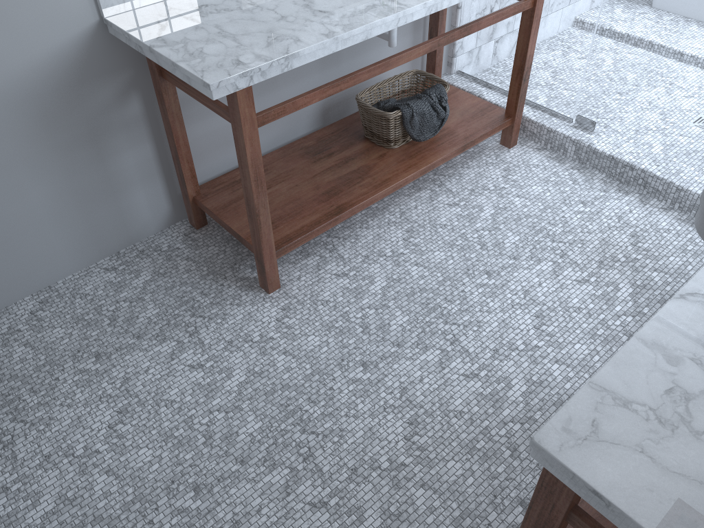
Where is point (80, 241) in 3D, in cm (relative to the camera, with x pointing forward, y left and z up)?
(229, 102, 8)

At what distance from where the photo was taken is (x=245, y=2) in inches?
78.5

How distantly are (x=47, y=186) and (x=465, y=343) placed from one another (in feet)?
5.00

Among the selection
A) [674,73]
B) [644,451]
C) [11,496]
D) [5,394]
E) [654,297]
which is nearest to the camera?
[644,451]

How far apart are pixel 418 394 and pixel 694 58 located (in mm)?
3884

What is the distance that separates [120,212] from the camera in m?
2.34

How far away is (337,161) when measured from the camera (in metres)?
2.57

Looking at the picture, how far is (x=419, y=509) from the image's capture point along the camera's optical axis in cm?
164

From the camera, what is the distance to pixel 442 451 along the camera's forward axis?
5.78 ft

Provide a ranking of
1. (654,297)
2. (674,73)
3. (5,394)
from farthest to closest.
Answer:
(674,73), (654,297), (5,394)

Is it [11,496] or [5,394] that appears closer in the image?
[11,496]

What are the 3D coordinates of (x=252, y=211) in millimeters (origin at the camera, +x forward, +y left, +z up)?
(1989, 324, 172)

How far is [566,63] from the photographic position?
4914 millimetres

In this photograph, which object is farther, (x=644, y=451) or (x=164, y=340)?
(x=164, y=340)

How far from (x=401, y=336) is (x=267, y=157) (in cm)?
103

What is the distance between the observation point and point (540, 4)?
247cm

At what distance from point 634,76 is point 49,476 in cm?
452

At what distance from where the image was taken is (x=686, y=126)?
13.4 ft

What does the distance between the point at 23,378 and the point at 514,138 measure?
7.44 ft

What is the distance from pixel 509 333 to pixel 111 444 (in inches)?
51.7

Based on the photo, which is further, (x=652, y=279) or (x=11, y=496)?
(x=652, y=279)

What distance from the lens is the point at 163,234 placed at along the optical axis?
2.50m

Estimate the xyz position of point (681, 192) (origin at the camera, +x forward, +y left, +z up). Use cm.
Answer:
(251, -135, 29)
